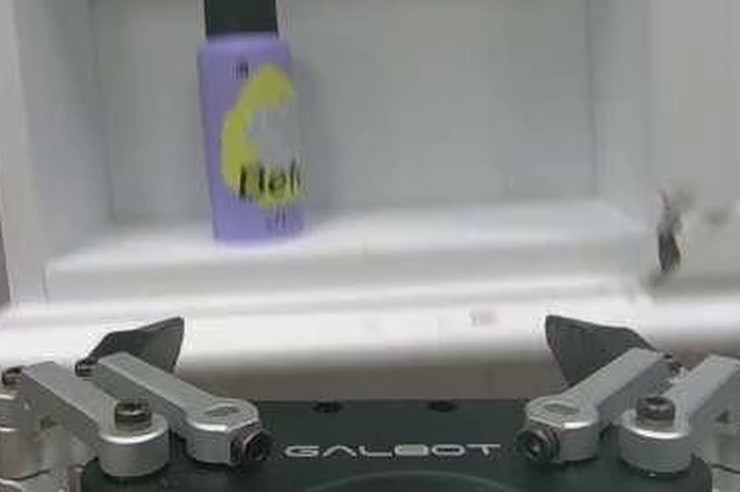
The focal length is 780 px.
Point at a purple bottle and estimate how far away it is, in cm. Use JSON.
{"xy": [246, 58], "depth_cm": 35.3}
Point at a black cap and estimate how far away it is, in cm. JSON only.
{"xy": [237, 2], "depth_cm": 35.5}
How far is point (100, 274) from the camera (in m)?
0.34
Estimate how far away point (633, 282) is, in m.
0.31
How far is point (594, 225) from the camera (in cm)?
34.1
